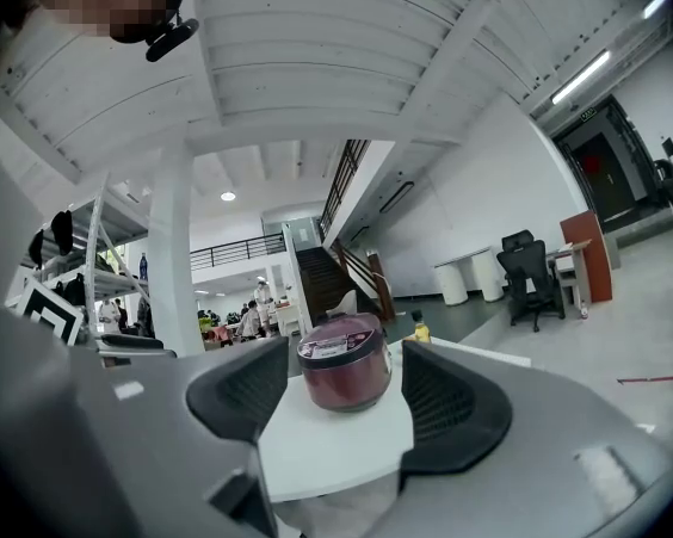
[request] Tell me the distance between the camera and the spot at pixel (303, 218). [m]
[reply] Seen from the camera, the spot at pixel (303, 218) lies at a depth of 7.78 metres.
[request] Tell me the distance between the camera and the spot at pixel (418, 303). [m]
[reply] Seen from the camera, the spot at pixel (418, 303) lies at a depth of 3.74 metres.
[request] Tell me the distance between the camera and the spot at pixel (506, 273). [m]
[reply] Seen from the camera, the spot at pixel (506, 273) lies at a depth of 1.72 metres.
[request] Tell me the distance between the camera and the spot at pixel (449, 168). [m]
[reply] Seen from the camera, the spot at pixel (449, 168) lies at a depth of 2.44 metres.
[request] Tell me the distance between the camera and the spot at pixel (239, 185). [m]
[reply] Seen from the camera, the spot at pixel (239, 185) lies at a depth of 6.67 metres.
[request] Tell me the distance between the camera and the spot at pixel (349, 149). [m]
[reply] Seen from the camera, the spot at pixel (349, 149) lies at a depth of 3.26 metres.
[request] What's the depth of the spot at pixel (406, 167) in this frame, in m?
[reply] The camera is separated from the spot at pixel (406, 167) by 2.83 metres.
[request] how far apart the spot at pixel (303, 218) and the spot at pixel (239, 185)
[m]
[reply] The segment joining the spot at pixel (303, 218) and the spot at pixel (239, 185) has a length of 3.19 metres.
